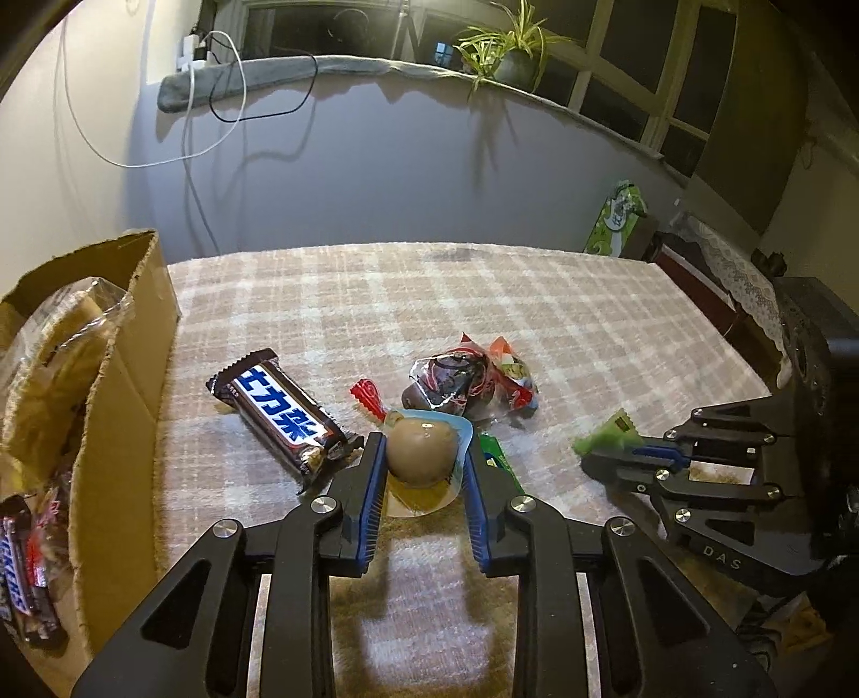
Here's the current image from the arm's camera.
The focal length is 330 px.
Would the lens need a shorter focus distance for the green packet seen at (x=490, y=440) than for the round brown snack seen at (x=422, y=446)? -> no
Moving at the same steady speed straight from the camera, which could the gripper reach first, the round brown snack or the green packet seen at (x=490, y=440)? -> the round brown snack
